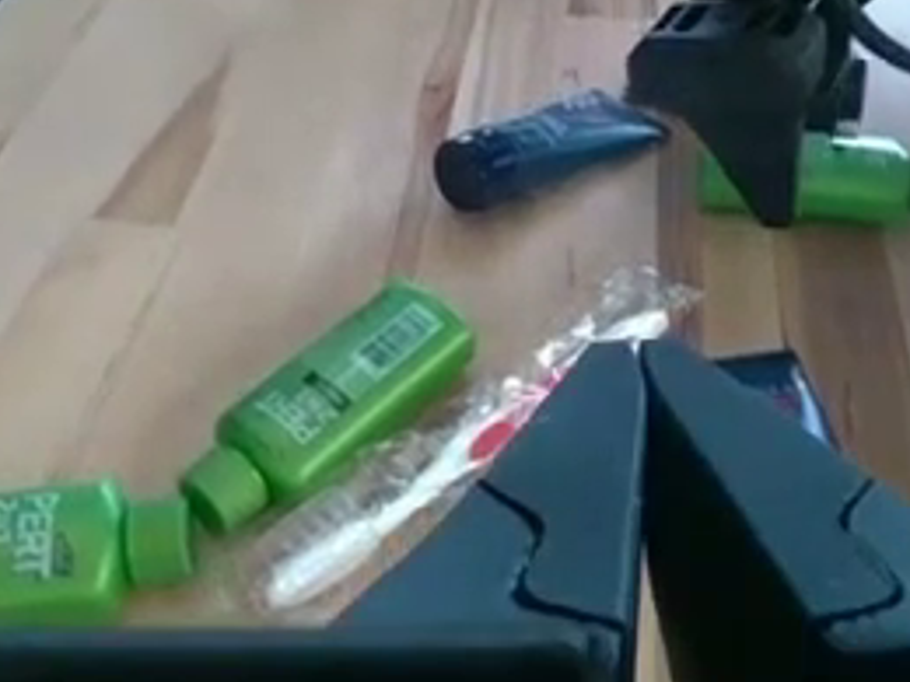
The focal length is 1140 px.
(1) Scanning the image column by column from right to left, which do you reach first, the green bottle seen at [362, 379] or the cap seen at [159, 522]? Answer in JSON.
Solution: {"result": "the green bottle"}
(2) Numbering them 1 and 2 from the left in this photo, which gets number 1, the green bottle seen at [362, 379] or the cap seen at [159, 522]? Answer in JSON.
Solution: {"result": "the cap"}
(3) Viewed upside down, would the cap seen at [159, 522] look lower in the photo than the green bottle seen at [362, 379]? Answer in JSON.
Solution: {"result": "no"}
